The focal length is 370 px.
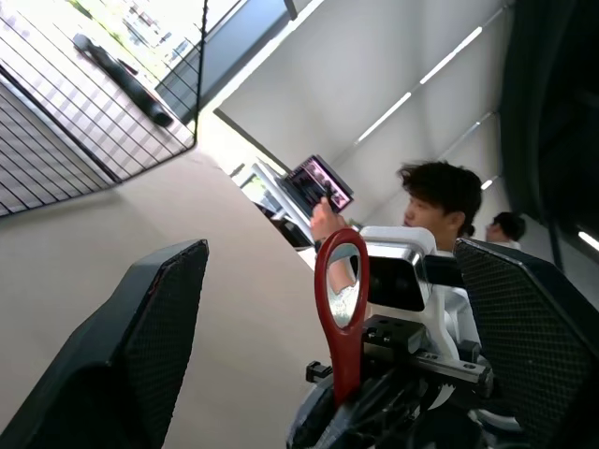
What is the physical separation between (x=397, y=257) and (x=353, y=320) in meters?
0.051

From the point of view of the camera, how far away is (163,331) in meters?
0.071

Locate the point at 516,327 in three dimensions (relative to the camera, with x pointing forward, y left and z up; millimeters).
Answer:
(73, -43, -21)

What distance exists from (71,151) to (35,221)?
0.110 m

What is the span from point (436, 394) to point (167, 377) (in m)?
0.159

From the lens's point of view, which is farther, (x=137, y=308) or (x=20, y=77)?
(x=20, y=77)

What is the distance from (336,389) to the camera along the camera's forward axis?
0.153 m

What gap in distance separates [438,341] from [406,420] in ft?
0.175

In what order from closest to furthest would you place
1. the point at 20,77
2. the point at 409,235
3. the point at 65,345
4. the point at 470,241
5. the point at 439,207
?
the point at 65,345
the point at 470,241
the point at 409,235
the point at 20,77
the point at 439,207

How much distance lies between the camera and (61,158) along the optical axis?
0.270 metres

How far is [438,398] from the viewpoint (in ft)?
0.609

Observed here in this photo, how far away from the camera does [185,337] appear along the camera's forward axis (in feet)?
0.274

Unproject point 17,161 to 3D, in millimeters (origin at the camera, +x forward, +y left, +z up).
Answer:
(229, 178, 40)

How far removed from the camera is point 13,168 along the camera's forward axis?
221mm

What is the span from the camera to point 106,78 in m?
0.514

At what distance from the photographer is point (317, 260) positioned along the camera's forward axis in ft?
0.451

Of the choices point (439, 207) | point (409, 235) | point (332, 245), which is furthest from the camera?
point (439, 207)

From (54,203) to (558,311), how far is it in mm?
258

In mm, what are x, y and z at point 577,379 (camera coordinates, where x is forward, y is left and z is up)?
(59, -45, -25)

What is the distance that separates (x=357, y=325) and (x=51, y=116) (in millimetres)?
302

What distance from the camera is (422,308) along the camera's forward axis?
0.658ft

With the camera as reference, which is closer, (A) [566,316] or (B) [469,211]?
(A) [566,316]

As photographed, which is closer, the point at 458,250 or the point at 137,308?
the point at 137,308
